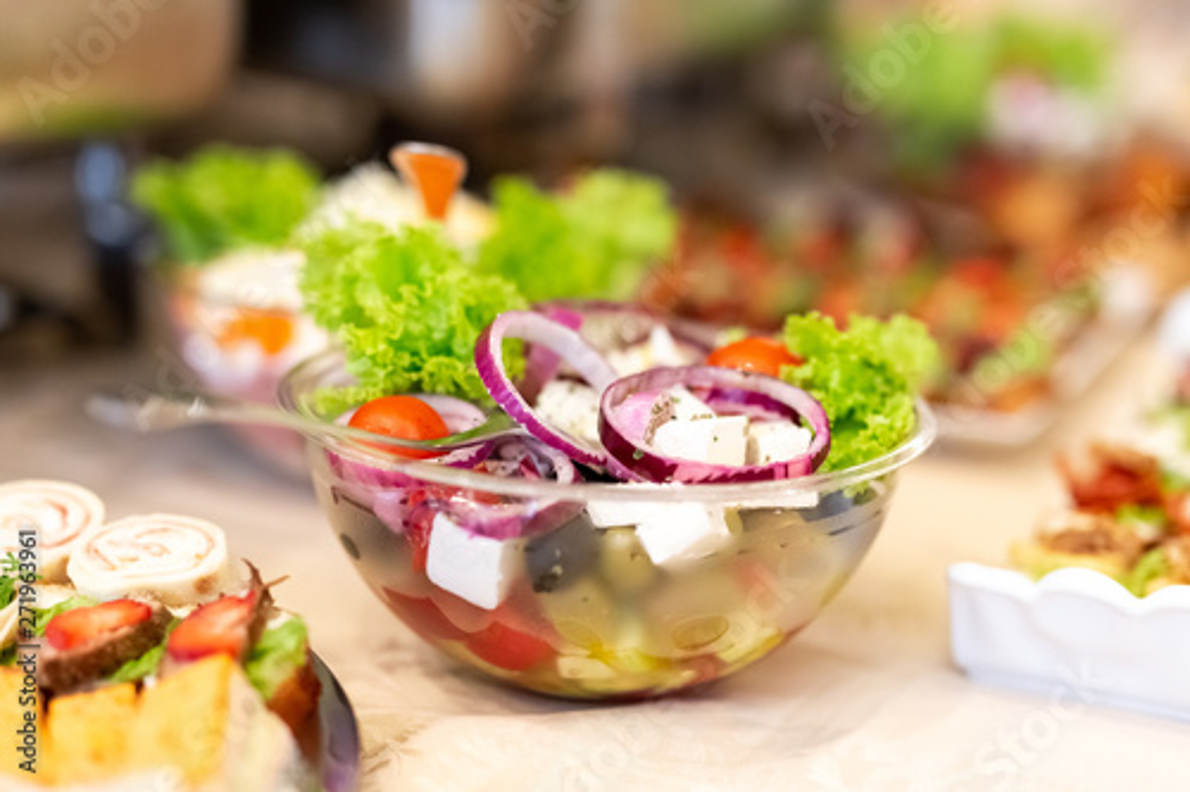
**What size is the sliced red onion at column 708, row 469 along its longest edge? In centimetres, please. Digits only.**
7.0

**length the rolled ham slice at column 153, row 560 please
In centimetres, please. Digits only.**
4.9

